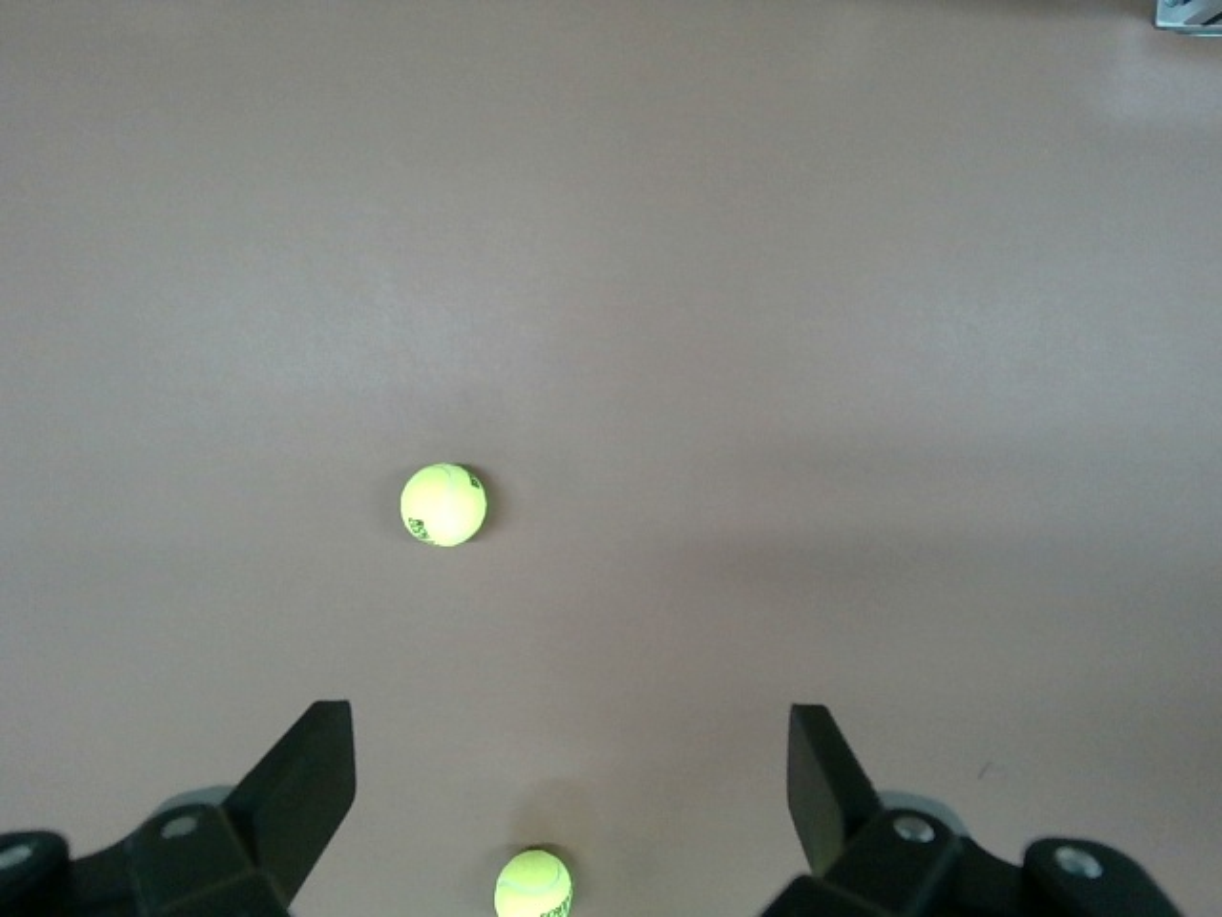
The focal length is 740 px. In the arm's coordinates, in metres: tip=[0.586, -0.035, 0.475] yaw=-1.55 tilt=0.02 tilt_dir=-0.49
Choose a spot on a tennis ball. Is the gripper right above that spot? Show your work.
Tennis ball: at (443, 505)
Spot straight below the gripper: (601, 499)
Gap right in the picture ≈ -0.125 m
Gap up in the picture ≈ 0.005 m
Picture right, in the arm's axes = (cos(yaw), sin(yaw)) = (cos(-1.55), sin(-1.55)) = (0.021, -1.000)
Picture up, in the arm's axes = (-sin(yaw), cos(yaw)) = (1.000, 0.021)
Move = gap right × picture right + gap up × picture up = -0.125 × (0.021, -1.000) + 0.005 × (1.000, 0.021) = (0.002, 0.125) m
Goal = tip + move = (0.586, -0.035) + (0.002, 0.125) = (0.588, 0.090) m
Length of the move = √(0.002² + 0.125²) = 0.125 m
Lined up (within 0.02 m)? 0.125 ≥ 0.02, so no
